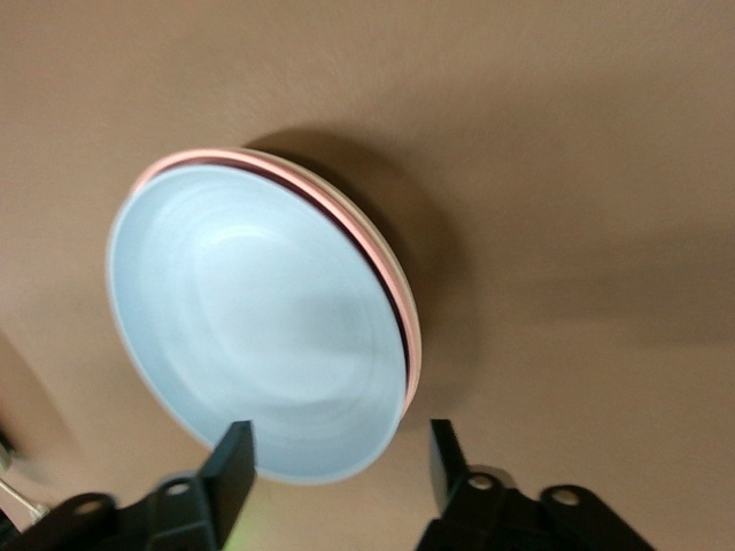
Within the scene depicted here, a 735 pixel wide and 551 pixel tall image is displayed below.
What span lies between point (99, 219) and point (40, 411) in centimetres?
33.3

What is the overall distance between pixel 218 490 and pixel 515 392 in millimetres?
174

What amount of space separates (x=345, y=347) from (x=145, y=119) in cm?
18.3

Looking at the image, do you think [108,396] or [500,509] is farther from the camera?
[108,396]

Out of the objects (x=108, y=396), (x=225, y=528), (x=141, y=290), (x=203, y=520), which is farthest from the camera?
(x=108, y=396)

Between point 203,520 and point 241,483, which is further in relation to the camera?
point 241,483

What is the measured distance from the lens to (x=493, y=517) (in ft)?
0.324

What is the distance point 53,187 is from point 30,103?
60 mm

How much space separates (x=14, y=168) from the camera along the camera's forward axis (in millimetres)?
345

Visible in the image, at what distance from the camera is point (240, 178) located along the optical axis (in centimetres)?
21.5

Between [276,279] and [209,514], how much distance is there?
154 mm

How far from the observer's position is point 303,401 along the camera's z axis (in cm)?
28.3

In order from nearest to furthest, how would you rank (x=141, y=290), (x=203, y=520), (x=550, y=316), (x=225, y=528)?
(x=203, y=520), (x=225, y=528), (x=550, y=316), (x=141, y=290)

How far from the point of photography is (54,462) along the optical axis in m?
0.565

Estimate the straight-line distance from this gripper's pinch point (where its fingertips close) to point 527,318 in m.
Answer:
0.115

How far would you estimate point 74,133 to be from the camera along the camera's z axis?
29.9cm

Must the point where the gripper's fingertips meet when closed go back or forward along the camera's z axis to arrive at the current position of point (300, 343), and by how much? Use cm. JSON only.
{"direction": "forward", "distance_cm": 10.2}

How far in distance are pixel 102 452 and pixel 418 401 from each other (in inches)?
15.93

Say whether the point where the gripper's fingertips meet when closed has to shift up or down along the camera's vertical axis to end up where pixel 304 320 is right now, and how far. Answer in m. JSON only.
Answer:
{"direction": "up", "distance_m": 0.035}

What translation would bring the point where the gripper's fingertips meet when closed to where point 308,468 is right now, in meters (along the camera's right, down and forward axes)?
(-0.028, 0.061, 0.115)

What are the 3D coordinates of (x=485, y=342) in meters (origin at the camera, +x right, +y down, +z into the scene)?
(0.062, 0.035, 0.238)

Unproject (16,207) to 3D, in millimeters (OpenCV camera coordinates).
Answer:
(-294, -58, 366)

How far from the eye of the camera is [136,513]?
10.9cm

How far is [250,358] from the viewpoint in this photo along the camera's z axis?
0.957ft

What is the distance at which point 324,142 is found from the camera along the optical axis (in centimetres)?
22.6

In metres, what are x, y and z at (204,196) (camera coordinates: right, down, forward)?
(-0.087, -0.042, 0.234)

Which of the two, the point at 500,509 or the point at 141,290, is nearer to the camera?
the point at 500,509
